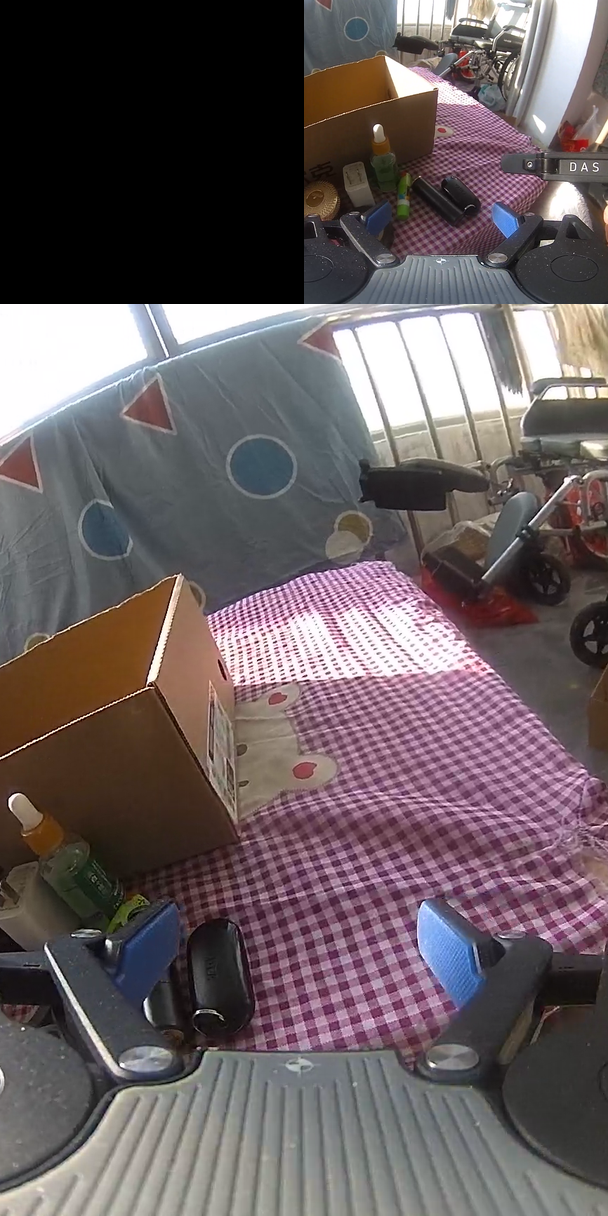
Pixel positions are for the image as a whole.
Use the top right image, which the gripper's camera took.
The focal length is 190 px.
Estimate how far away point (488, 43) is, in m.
1.045
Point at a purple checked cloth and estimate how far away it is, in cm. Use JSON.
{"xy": [479, 149], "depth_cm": 31.3}
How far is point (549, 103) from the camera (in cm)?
98.4
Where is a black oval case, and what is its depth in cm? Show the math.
Pixel: (460, 194)
Endpoints: (445, 178), (477, 213)
Apparent size = sqrt((477 - 445)^2 + (213 - 178)^2) = 47 px
Physical size: about 6.1 cm
Depth = focal length * physical size / apparent size = 190 * 6.1 / 47 = 24.7 cm
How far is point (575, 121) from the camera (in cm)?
108.6
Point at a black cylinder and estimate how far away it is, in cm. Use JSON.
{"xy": [437, 202], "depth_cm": 21.6}
